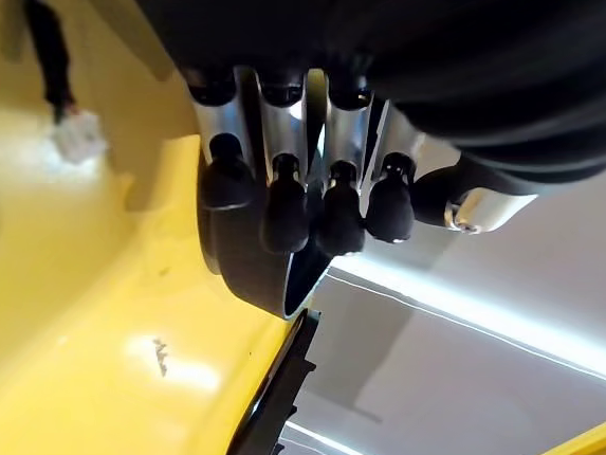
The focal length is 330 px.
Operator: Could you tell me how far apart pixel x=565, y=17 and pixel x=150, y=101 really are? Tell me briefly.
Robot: From pixel x=565, y=17 to pixel x=150, y=101 it is 11.3cm.
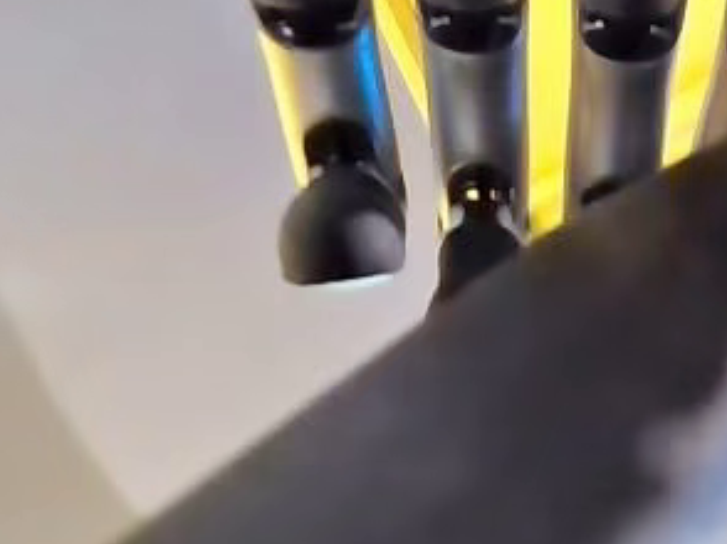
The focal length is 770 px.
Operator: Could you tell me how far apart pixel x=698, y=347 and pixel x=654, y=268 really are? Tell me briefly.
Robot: From pixel x=698, y=347 to pixel x=654, y=268 it is 0.8cm.
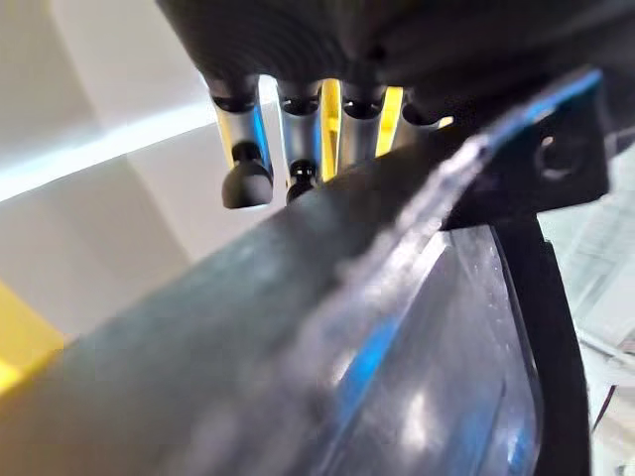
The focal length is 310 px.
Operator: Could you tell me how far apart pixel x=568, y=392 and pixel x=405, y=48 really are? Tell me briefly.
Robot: From pixel x=568, y=392 to pixel x=405, y=48 it is 18.2cm.
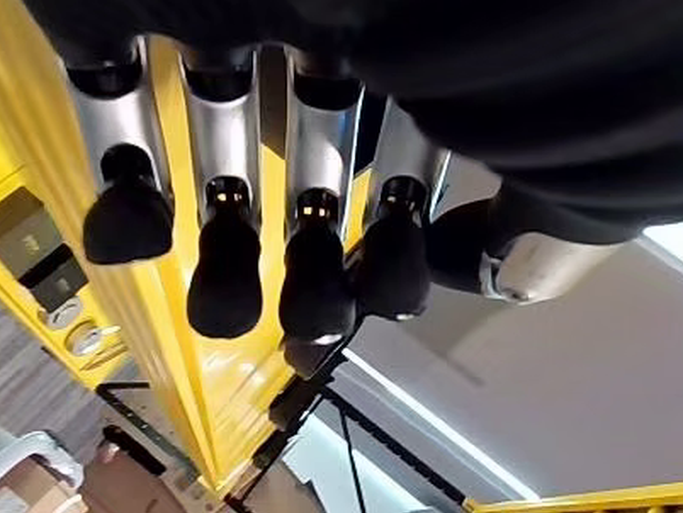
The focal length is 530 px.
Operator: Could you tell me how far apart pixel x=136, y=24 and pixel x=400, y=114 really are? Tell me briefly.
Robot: From pixel x=136, y=24 to pixel x=400, y=114 it is 4.9cm.
